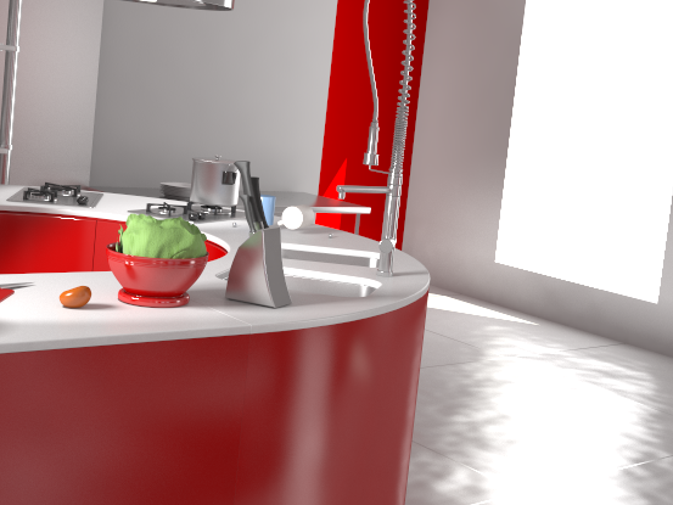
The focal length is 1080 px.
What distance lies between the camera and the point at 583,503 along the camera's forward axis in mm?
3935

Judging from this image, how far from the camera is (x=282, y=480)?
2495 millimetres

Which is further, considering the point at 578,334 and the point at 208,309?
the point at 578,334

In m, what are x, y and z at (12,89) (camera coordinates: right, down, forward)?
(-1.67, -0.85, 5.69)

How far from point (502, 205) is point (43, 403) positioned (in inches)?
228

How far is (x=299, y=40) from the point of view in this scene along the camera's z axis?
7126 mm

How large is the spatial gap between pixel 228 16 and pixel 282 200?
1.21 m

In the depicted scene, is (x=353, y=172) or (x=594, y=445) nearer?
(x=594, y=445)

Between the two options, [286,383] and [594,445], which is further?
[594,445]

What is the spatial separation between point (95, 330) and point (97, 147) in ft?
14.4

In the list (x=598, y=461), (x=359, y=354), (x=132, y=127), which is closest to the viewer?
(x=359, y=354)

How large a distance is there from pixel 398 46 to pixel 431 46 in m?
0.27

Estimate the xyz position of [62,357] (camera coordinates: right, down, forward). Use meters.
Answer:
(-0.52, 0.20, 2.10)

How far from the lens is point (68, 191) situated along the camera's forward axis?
4.22m

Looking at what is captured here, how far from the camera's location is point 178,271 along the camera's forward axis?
2.40 m

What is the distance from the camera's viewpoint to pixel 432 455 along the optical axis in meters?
4.31

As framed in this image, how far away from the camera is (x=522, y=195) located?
769 centimetres

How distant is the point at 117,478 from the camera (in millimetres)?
2222

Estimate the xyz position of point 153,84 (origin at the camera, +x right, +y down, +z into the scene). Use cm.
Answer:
(-109, -101, 655)

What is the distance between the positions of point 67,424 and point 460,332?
466 cm

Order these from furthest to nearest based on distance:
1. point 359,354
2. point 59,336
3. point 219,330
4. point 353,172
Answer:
point 353,172 → point 359,354 → point 219,330 → point 59,336

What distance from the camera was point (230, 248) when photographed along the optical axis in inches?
132

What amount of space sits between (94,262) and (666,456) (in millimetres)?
2498
